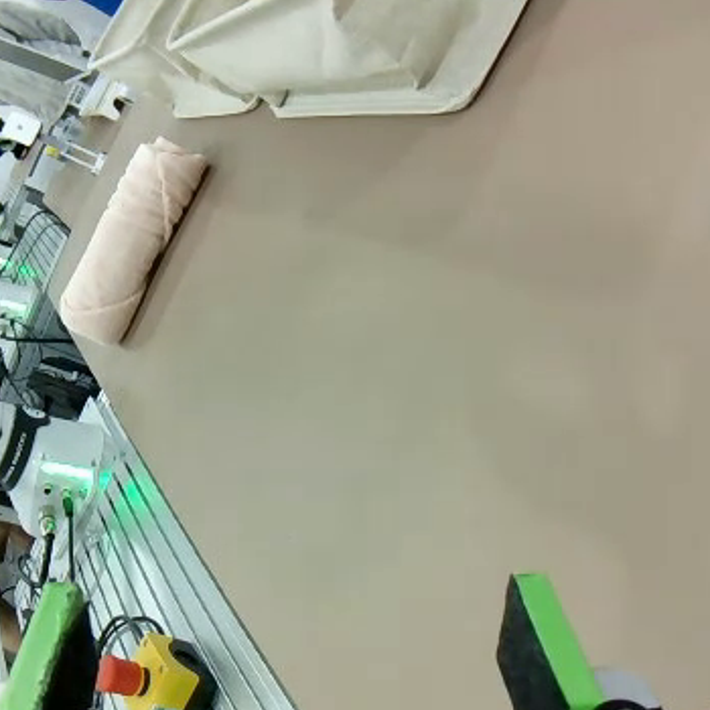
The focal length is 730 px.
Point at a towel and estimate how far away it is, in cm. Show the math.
Pixel: (102, 297)
Endpoints: (83, 336), (176, 146)
Size in pixels = sqrt((176 - 83)^2 + (336 - 146)^2) = 212 px
True size ≈ 21.3 cm
Depth = focal length * true size / size in pixels = 730 * 21.3 / 212 = 73.3 cm
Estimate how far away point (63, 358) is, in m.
1.987
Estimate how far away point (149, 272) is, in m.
0.731
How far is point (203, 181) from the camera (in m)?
0.713
